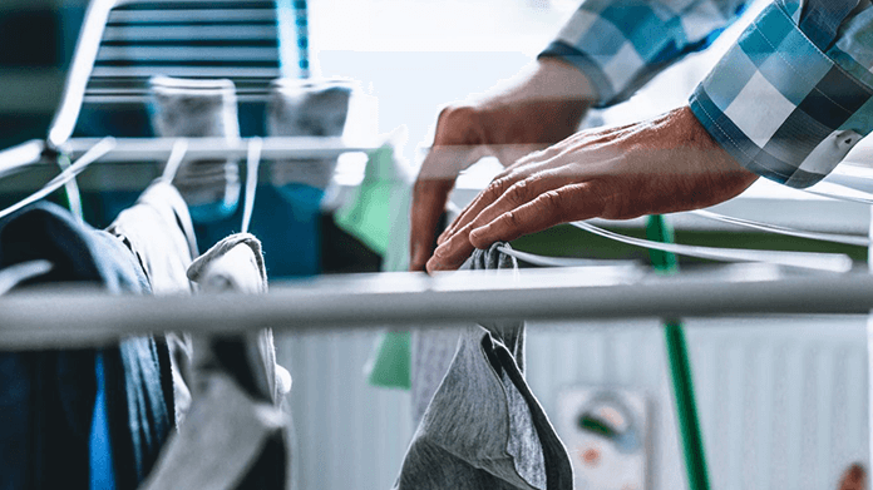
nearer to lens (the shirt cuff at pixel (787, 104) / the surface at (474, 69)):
the shirt cuff at pixel (787, 104)
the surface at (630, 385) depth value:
1.90 meters
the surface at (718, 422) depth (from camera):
1.89 meters
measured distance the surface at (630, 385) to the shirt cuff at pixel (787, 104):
1.32 meters
